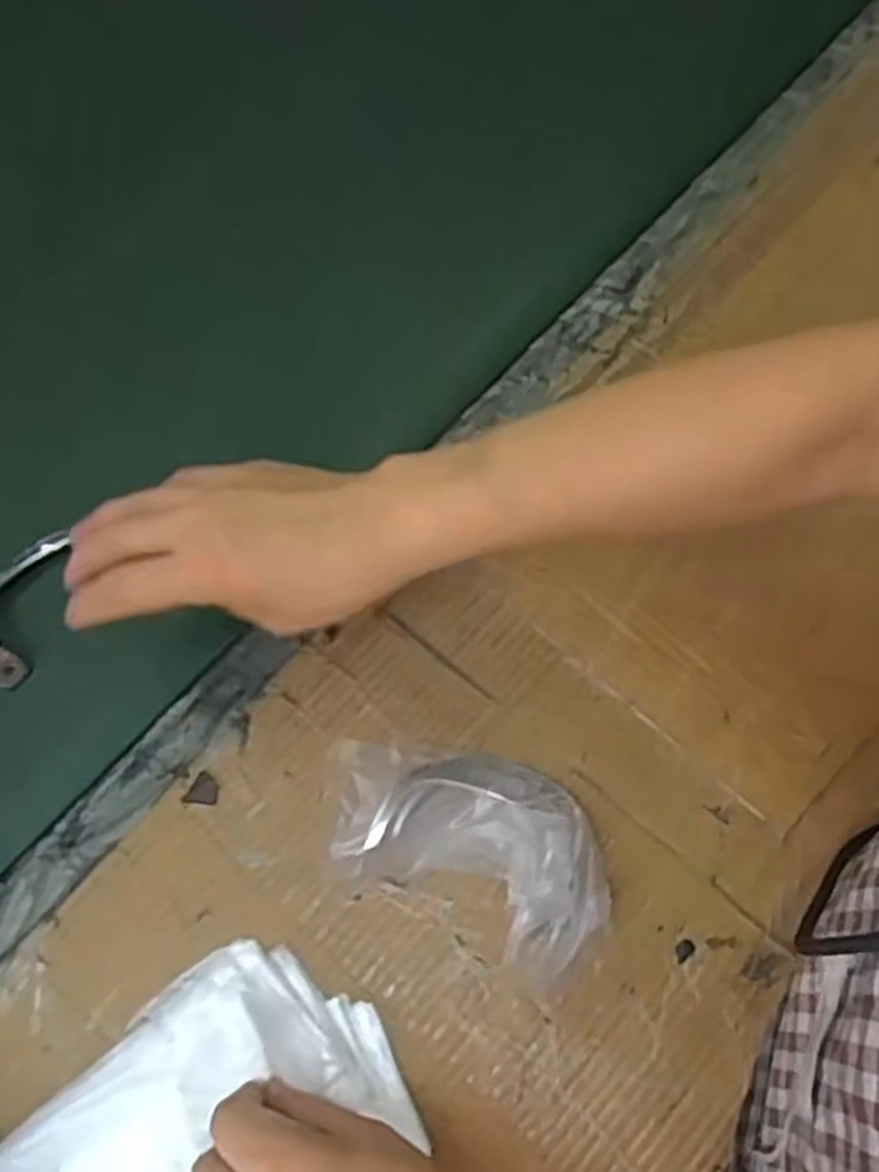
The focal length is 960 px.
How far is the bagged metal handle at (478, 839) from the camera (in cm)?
46.1
